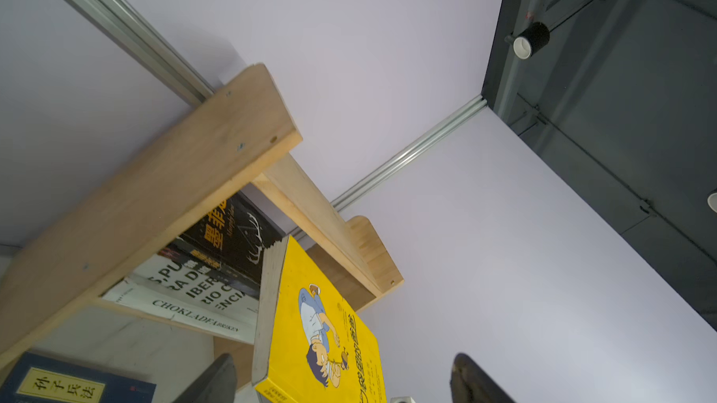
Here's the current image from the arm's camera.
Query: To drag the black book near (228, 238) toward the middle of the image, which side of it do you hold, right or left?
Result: Right
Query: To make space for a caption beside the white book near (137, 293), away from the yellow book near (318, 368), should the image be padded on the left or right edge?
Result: Left
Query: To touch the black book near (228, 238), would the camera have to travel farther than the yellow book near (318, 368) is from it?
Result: Yes
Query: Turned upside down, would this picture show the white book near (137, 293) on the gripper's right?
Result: Yes
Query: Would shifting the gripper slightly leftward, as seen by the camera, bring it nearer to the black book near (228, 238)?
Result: Yes
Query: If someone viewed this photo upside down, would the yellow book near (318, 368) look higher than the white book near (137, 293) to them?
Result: Yes
